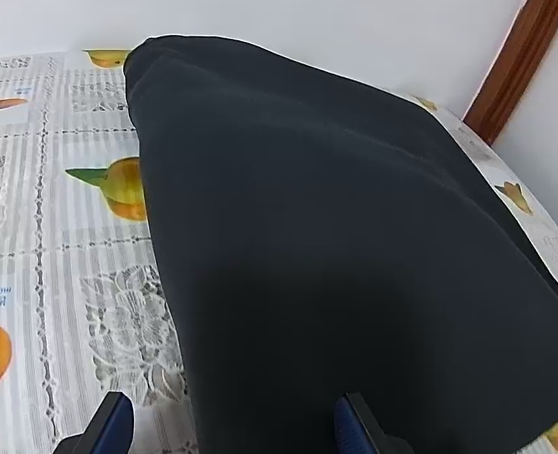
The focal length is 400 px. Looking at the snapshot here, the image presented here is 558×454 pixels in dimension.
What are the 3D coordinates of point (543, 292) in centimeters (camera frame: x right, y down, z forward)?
(14.7, 2.8, 18.2)

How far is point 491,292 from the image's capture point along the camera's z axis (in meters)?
0.167

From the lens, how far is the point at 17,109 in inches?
10.52

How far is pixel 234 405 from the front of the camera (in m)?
0.107

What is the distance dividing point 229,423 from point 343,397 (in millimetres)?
34

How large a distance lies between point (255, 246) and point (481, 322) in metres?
0.103

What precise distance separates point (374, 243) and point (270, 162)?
56mm

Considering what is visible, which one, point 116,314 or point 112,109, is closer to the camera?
point 116,314

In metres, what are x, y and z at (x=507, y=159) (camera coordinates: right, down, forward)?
(0.400, -0.132, 0.610)

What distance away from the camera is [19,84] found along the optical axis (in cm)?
29.6

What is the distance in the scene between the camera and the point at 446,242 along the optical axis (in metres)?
0.175

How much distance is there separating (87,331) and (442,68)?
0.602 meters

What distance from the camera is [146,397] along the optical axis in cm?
14.9

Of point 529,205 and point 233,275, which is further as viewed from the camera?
point 529,205

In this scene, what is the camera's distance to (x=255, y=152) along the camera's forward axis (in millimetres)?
173

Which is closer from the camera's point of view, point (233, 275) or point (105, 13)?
point (233, 275)

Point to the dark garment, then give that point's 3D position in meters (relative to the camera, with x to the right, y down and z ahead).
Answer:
(337, 250), at (0.023, 0.008, 0.151)

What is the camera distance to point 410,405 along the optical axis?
0.122 m
